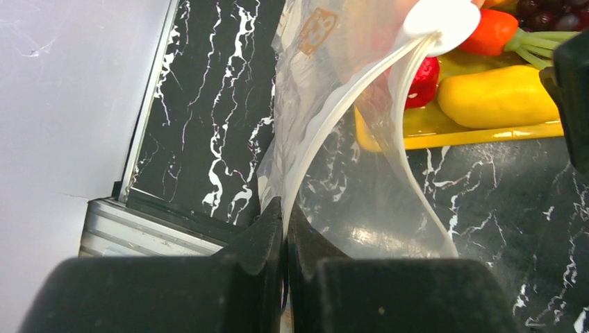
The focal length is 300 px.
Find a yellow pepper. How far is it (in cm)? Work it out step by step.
Pixel: (496, 98)
Edges: (491, 70), (501, 126)
Apparent size = √((501 − 491)² + (126 − 70)²) = 57 px
Physical size ≈ 5.8 cm
Depth = focal length × physical size ÷ apparent size = 300 × 5.8 ÷ 57 = 30.5 cm
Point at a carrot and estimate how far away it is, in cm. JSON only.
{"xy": [497, 37], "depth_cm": 29.0}
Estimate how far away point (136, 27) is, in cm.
39.5
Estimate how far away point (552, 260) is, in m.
0.336
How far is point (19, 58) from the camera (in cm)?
27.6
